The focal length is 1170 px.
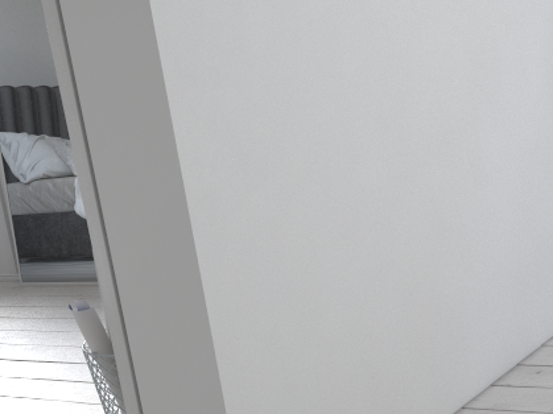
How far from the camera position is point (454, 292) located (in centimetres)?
305

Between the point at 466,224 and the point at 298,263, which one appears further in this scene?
the point at 466,224

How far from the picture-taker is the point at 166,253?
2.26m

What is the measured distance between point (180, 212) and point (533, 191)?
155 cm

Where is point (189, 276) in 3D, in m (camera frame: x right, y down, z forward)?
(-0.17, 0.13, 2.24)

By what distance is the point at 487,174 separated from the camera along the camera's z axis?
323cm

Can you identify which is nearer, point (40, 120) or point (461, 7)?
point (461, 7)

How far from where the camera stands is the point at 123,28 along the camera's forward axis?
2.19 metres

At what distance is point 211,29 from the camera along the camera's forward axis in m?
2.29

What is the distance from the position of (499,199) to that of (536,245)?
27 centimetres

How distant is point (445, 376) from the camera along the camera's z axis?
2996 millimetres

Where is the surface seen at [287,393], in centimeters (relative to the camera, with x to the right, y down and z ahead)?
(2, 39, 244)

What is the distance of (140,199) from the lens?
89.4 inches

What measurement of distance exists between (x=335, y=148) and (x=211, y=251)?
1.63 feet

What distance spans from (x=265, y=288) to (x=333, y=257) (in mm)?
258

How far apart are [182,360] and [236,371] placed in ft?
0.36

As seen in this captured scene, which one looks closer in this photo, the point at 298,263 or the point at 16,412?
the point at 298,263

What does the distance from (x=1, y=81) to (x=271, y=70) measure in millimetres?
3480

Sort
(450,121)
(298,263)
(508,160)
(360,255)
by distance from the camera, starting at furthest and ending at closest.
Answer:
(508,160) > (450,121) > (360,255) > (298,263)

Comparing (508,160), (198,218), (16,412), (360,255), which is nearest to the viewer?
(198,218)

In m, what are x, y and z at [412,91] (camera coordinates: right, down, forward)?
(0.33, -0.28, 2.91)

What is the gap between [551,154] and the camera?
3.57m

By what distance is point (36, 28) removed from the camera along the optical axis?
5.45 m
